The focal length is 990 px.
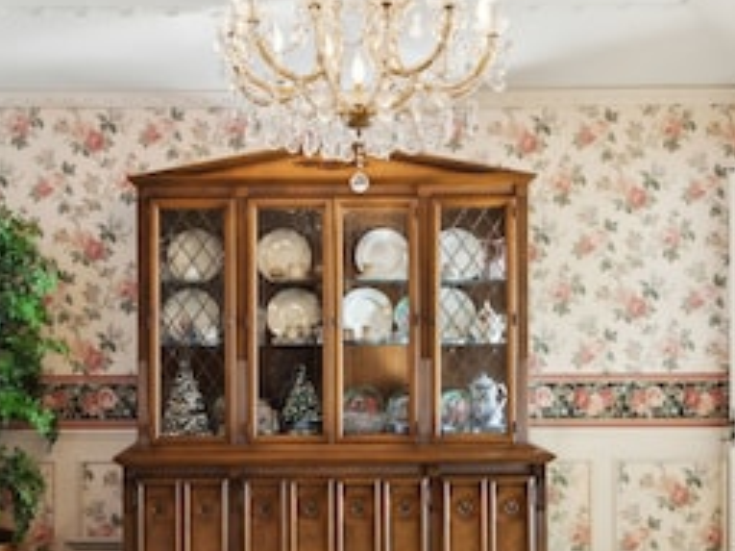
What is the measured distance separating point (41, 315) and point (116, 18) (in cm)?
135

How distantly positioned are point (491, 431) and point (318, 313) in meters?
0.96

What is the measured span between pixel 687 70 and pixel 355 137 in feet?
8.98

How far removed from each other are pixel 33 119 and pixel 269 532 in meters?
2.30

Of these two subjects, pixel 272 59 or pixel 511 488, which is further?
pixel 511 488

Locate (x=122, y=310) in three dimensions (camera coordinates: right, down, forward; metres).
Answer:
(-1.21, 0.17, 4.80)

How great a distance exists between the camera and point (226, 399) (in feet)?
14.5

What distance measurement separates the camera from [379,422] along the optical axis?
4.54 m

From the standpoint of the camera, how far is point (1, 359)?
4.31m

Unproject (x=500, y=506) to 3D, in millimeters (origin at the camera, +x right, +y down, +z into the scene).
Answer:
(575, 1017, 4372)

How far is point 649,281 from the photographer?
5054 millimetres

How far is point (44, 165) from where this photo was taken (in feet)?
15.7

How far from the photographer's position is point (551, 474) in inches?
196

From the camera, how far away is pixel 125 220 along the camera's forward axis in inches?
189

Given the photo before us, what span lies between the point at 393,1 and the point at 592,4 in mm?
2163

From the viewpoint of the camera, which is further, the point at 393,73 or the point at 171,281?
the point at 171,281

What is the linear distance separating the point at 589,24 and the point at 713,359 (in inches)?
70.0

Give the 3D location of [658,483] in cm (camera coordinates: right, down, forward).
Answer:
(143, 104, 501)

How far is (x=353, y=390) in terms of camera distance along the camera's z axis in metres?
4.56

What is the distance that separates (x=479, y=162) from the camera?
490 centimetres

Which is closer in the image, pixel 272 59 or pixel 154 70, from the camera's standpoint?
pixel 272 59
